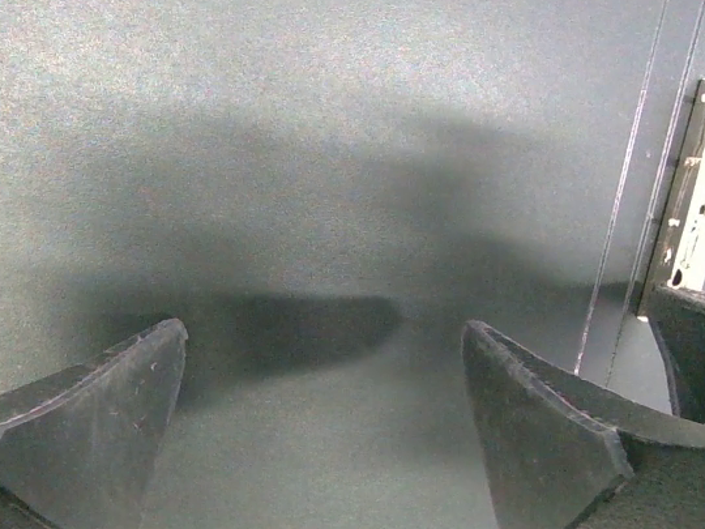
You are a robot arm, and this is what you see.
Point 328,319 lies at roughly 17 cm from the camera.
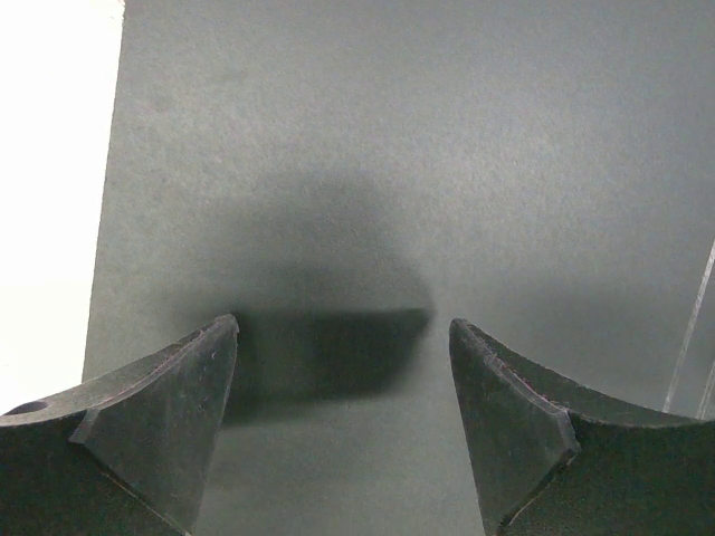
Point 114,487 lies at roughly 8 cm from the camera.
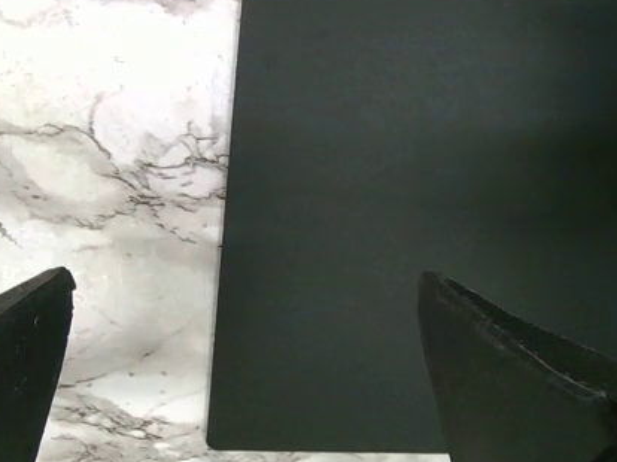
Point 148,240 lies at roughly 25 cm from the camera.
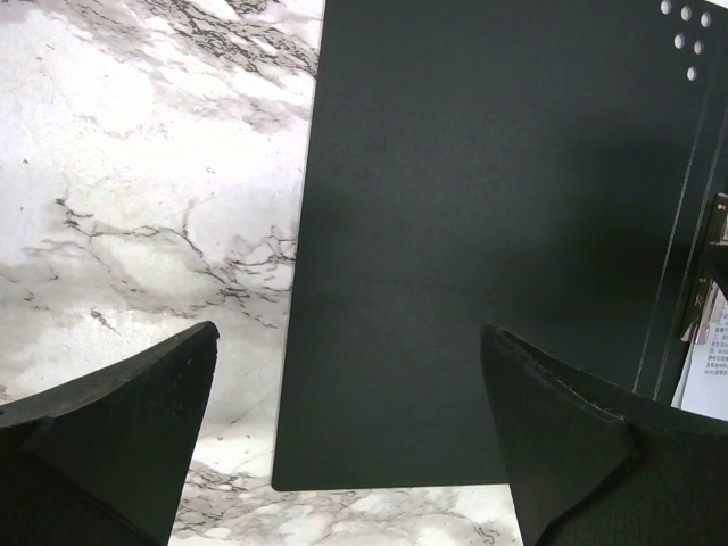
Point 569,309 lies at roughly 27 cm from the camera.
